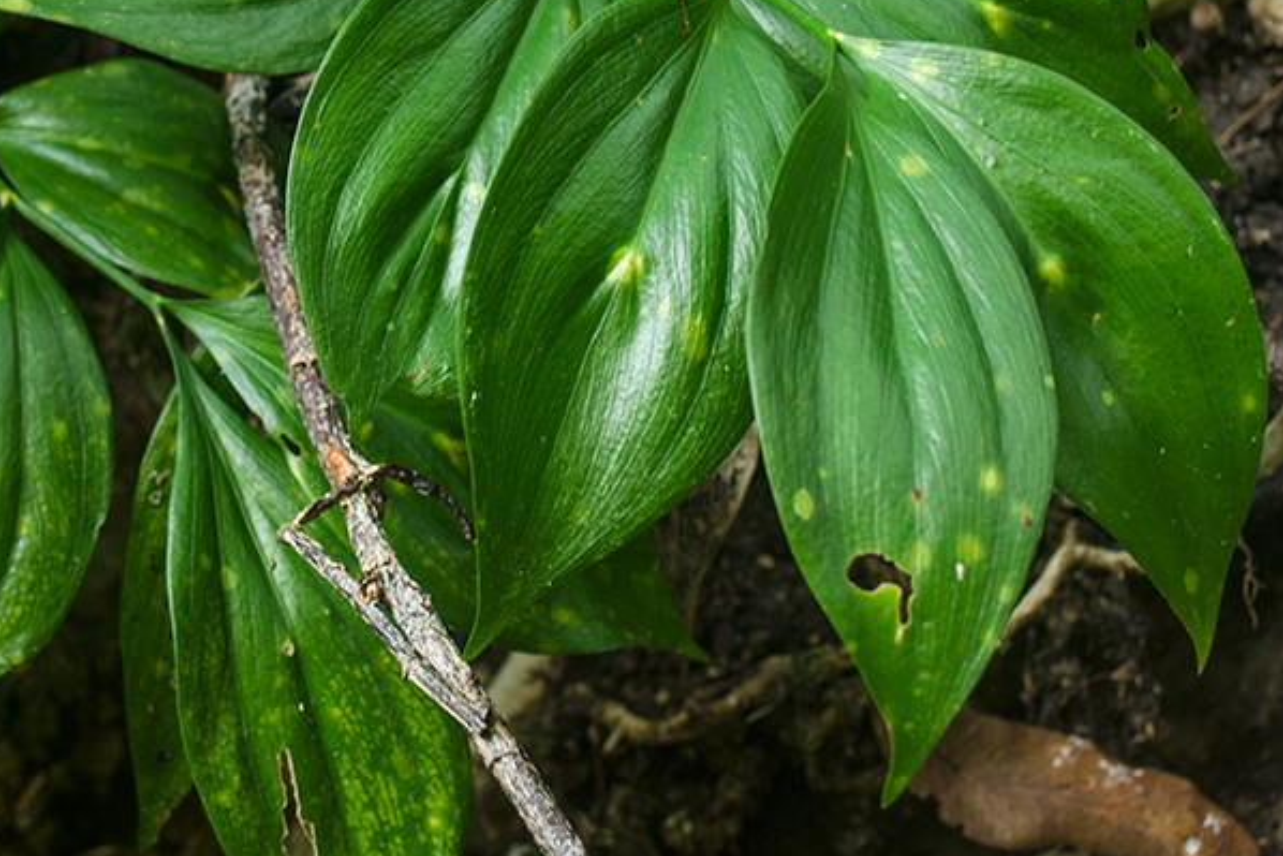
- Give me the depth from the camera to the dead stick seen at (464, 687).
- Approx. 21.6 centimetres.
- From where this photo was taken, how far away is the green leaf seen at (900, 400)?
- Approx. 21.0 centimetres.
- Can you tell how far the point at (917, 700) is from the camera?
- Approx. 20.0 centimetres.
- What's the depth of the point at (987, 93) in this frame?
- Approx. 22.6 centimetres.
